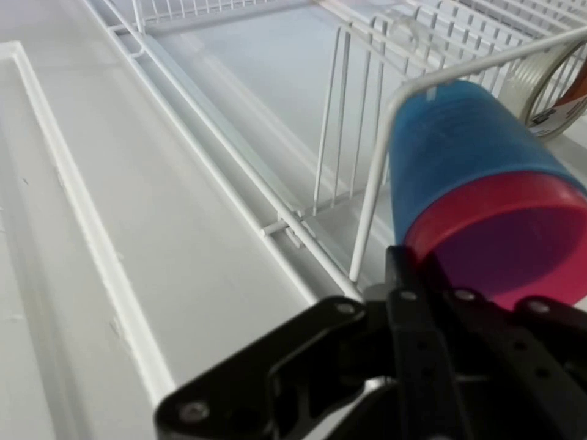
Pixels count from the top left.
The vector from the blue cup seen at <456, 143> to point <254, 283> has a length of 13.2 centimetres.
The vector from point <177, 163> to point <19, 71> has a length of 20.5 centimetres.
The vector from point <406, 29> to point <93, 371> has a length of 20.6 centimetres.
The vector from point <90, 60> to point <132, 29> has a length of 5.2 centimetres.
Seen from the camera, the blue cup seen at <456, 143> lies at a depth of 16.6 centimetres.
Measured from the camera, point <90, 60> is 42.1 centimetres away.
